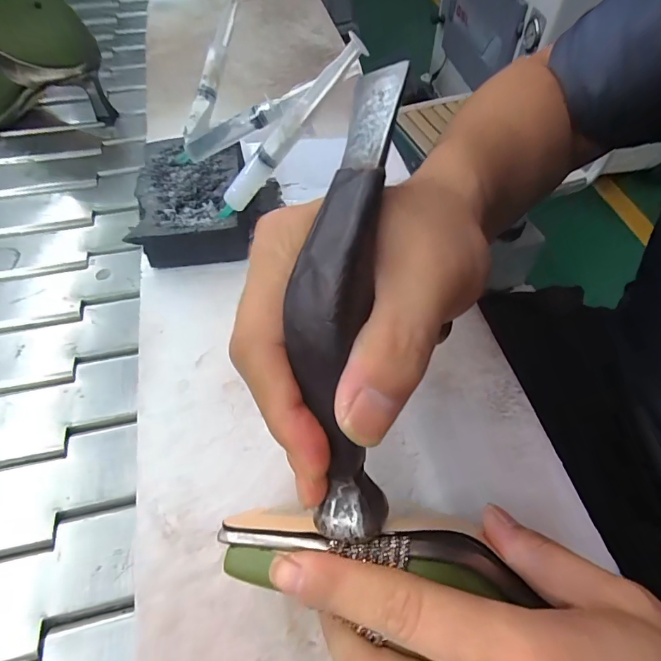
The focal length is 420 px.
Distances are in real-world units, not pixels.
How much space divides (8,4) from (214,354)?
18.61 inches

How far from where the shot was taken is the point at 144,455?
0.256 metres

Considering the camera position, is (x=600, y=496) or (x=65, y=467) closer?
(x=65, y=467)

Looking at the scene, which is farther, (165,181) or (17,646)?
(165,181)

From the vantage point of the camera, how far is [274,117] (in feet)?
1.165

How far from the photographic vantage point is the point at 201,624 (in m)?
0.201

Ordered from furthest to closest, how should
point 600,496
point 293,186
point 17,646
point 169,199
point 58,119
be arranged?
point 58,119 → point 600,496 → point 293,186 → point 169,199 → point 17,646

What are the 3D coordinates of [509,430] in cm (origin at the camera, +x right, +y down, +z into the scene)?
(11.7, 6.5, 25.9)

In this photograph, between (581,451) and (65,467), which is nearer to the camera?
(65,467)

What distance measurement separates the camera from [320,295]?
0.126 meters

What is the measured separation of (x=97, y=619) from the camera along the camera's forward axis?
0.828ft

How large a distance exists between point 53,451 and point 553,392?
0.516m

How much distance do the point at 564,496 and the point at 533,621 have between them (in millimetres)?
140

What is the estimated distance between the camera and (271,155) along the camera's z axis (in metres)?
0.291

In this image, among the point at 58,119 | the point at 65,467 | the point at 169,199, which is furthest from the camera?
the point at 58,119

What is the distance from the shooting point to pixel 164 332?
30.7cm

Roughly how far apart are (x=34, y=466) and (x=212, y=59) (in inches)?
14.07

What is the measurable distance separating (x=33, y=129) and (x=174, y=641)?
0.629 m

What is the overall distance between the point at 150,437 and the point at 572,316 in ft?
1.537

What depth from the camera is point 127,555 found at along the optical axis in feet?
0.878

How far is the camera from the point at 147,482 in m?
0.244

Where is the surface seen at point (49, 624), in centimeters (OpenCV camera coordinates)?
(-16.9, 17.9, 25.0)

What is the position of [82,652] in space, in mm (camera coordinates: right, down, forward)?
(-143, 188, 239)
